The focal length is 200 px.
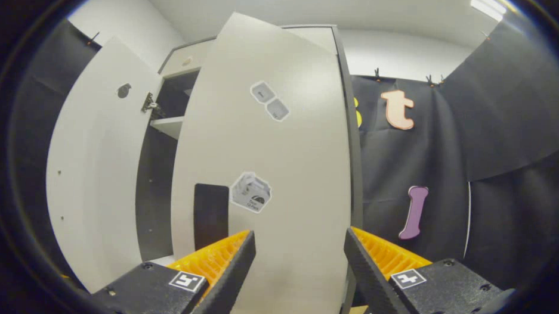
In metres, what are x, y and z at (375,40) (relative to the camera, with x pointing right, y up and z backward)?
(0.734, 1.057, -1.097)

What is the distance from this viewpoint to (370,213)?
2.292 ft

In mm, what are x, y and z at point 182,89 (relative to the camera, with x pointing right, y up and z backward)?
(-301, 233, -501)

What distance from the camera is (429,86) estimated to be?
798mm

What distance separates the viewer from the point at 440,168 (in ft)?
2.164

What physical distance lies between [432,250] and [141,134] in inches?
47.98

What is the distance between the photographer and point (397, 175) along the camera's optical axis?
715 millimetres

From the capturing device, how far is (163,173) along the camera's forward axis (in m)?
0.486

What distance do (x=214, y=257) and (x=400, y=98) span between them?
1.076 m

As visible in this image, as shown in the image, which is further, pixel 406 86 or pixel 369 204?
pixel 406 86

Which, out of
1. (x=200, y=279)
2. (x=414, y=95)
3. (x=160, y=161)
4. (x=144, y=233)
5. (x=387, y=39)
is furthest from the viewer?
(x=387, y=39)

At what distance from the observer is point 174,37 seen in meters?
1.392

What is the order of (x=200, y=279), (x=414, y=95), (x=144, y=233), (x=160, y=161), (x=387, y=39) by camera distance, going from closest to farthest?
1. (x=200, y=279)
2. (x=144, y=233)
3. (x=160, y=161)
4. (x=414, y=95)
5. (x=387, y=39)

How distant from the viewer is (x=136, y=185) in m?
0.374

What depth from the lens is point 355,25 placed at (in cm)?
120.5

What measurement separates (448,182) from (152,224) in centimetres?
117.0

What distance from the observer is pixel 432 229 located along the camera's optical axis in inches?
24.03

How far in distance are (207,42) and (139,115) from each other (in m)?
0.300

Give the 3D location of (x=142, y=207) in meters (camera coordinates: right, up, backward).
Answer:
(-0.361, -0.146, -0.391)

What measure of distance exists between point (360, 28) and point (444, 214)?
68.43 inches

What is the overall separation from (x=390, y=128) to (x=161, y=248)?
3.463 feet

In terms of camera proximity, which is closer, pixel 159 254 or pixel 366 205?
pixel 159 254

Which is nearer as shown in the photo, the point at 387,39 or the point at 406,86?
the point at 406,86
